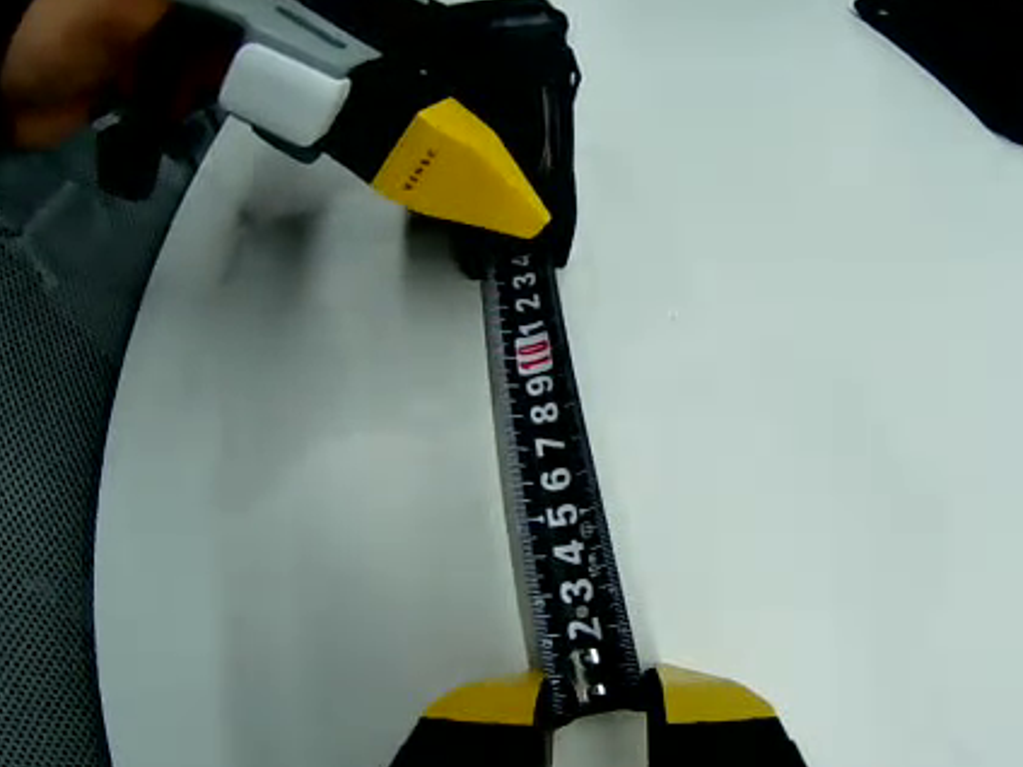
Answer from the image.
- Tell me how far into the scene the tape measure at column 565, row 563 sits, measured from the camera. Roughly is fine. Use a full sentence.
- The depth of the tape measure at column 565, row 563 is 13 cm.
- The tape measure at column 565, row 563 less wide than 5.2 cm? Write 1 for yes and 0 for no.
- 1
